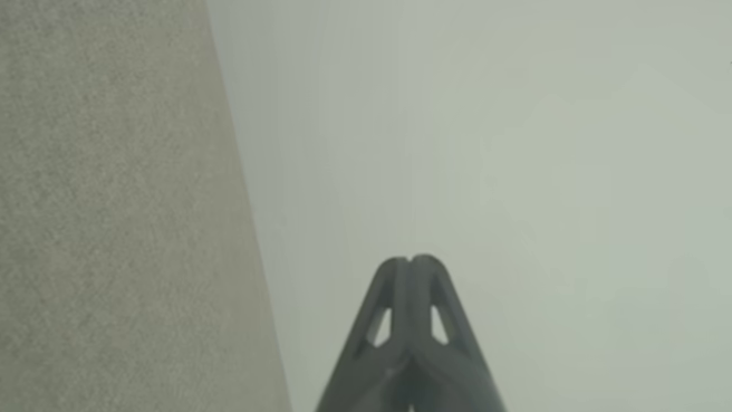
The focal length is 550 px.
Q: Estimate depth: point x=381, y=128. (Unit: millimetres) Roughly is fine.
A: Roughly 607 mm from the viewpoint.
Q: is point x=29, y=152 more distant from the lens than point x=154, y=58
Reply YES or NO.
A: NO.
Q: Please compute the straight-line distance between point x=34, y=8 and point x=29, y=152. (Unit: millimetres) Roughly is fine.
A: About 49 mm.
